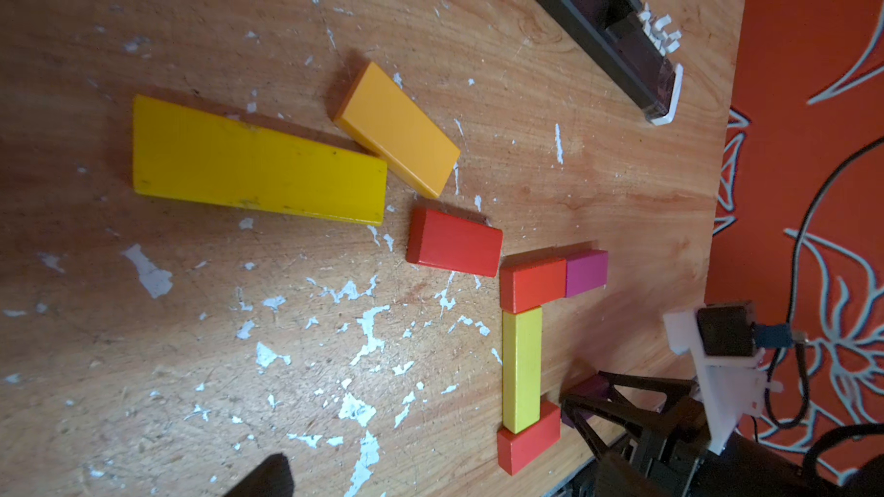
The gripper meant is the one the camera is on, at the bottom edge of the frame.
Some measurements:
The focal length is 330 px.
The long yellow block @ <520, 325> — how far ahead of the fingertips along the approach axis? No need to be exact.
Approximately 0.13 m.
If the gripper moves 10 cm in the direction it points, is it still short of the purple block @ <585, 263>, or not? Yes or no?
Yes
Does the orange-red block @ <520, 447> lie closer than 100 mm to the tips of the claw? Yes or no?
No
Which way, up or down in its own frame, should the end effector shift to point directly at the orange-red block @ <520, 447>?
Move down.
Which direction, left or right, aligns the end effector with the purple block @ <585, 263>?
Right, that's it.
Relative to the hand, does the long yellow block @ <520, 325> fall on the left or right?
Right, that's it.
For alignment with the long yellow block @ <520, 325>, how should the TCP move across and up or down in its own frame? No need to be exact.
It's 0.06 m right and 0.04 m down.
